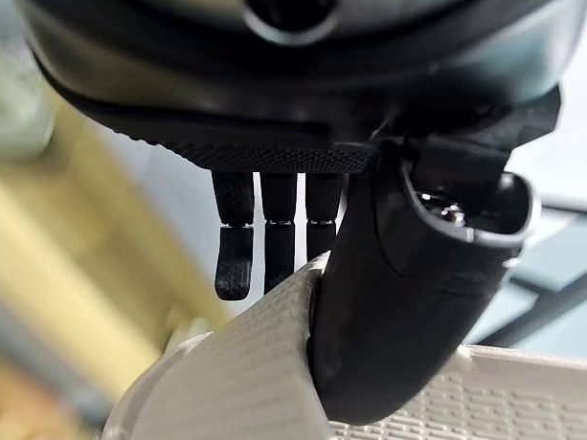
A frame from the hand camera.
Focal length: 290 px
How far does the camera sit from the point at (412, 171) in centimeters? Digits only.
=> 6.0
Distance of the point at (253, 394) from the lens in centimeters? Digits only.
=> 8.2
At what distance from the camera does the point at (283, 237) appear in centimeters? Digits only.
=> 16.1
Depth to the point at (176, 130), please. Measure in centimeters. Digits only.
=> 6.3
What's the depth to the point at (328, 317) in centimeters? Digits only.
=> 8.1
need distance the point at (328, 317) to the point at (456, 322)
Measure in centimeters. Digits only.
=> 3.2
